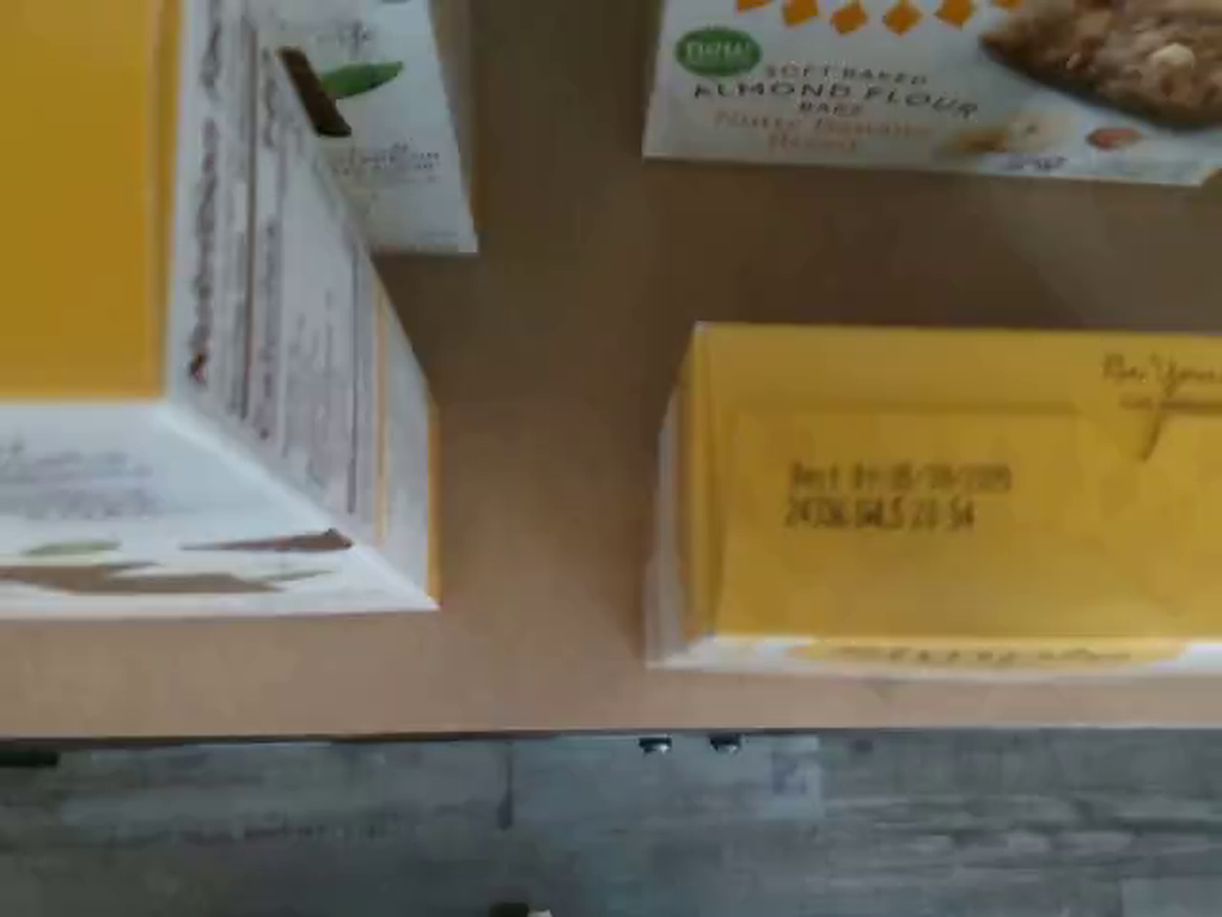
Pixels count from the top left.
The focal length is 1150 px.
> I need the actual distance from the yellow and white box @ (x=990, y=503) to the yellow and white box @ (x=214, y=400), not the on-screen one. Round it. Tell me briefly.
~4 in
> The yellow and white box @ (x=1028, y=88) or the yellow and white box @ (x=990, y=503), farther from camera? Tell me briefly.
That's the yellow and white box @ (x=1028, y=88).
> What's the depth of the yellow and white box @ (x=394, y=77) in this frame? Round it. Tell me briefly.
The depth is 9 in.
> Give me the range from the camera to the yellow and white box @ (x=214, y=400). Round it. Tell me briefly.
About 4 in from the camera.
